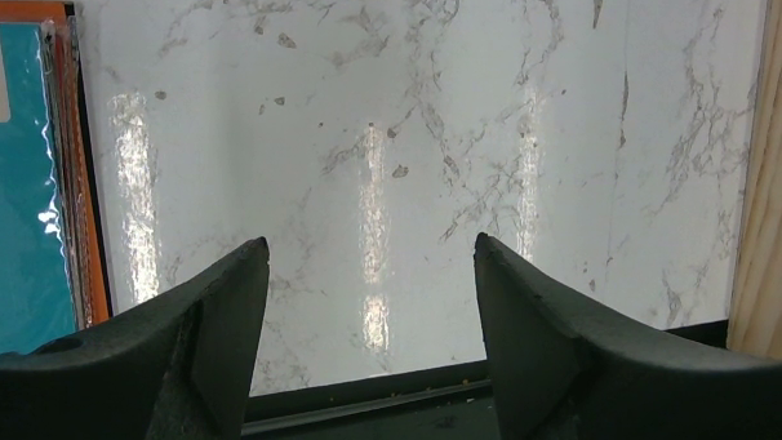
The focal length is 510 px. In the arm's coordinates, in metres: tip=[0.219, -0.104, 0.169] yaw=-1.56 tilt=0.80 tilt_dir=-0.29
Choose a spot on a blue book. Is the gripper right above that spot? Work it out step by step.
Blue book: pixel (14, 303)
Going straight down, the gripper lands at: (294, 186)
Offset right in the image ≈ -0.136 m
Offset up in the image ≈ -0.046 m
Image right, in the arm's axes = (cos(yaw), sin(yaw)) = (cos(-1.56), sin(-1.56)) = (0.011, -1.000)
Image up, in the arm's axes = (-sin(yaw), cos(yaw)) = (1.000, 0.011)
Move = offset right · image right + offset up · image up = -0.136 · (0.011, -1.000) + (-0.046) · (1.000, 0.011) = (-0.047, 0.135) m
Goal = tip + move = (0.219, -0.104) + (-0.047, 0.135) = (0.172, 0.031) m
Distance to move = √((-0.047)² + 0.135²) = 0.143 m
Lined up (within 0.02 m)? 0.143 ≥ 0.02, so no
